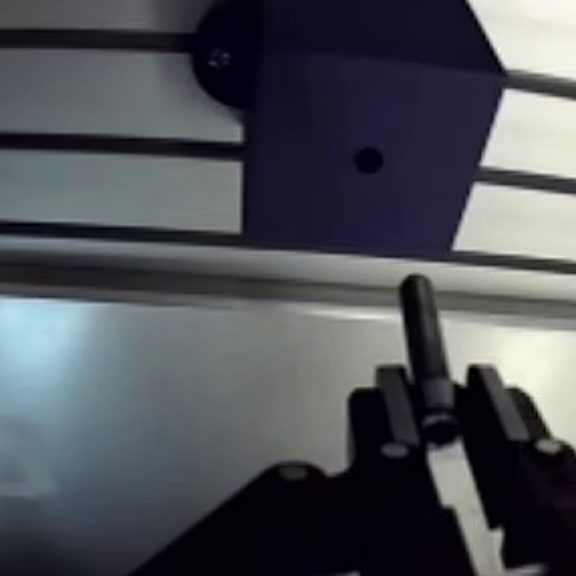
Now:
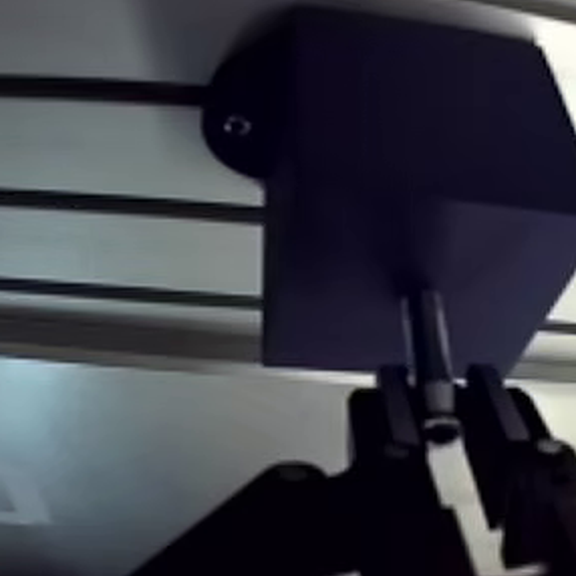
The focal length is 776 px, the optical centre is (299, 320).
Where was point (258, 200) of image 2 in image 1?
[238, 137]
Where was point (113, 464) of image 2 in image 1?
[117, 420]
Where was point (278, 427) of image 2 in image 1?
[267, 371]
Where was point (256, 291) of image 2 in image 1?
[237, 227]
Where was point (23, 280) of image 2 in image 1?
[40, 227]
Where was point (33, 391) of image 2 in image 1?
[45, 336]
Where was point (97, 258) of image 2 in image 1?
[107, 198]
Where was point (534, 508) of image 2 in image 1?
on the gripper
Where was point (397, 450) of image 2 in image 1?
on the gripper
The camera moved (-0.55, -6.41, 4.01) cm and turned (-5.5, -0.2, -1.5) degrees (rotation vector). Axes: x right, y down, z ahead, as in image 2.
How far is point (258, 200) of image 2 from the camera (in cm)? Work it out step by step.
In image 1: (238, 137)
Lens distortion: small
Corrected for the turn = (238, 137) rotated by (5.5, 0.2, 1.5) degrees = (245, 55)
Parallax in y = 55 - 200 = -145 px
Pixels from centre = 55 - 320 = -265 px
Depth = (focal length * move down - pixels from centre * move ahead) / parallax = (776 * (-6.41) - (-265) * 4.01) / (-145) = (-4974.16 - (-1062.65)) / (-145) = -3911.51 / (-145) = 27.0 cm
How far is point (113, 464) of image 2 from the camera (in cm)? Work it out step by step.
In image 1: (117, 420)
Lens distortion: too large to triangulate
Depth by eye ~ 40.1 cm
